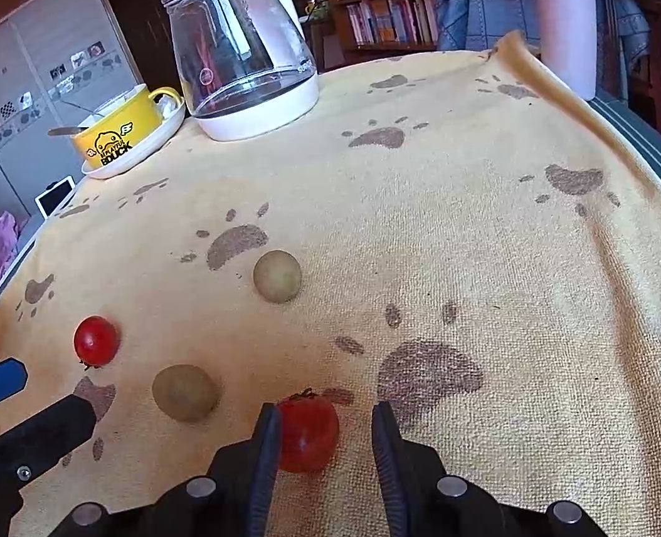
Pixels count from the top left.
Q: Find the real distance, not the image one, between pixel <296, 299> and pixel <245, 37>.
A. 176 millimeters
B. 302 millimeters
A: B.
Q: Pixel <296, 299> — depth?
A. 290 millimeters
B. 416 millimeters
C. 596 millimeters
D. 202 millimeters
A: D.
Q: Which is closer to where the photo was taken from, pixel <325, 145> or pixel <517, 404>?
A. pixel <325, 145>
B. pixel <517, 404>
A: B.
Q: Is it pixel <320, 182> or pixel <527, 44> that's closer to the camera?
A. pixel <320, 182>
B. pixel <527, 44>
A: A.
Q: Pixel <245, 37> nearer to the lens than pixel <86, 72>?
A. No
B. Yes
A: B.
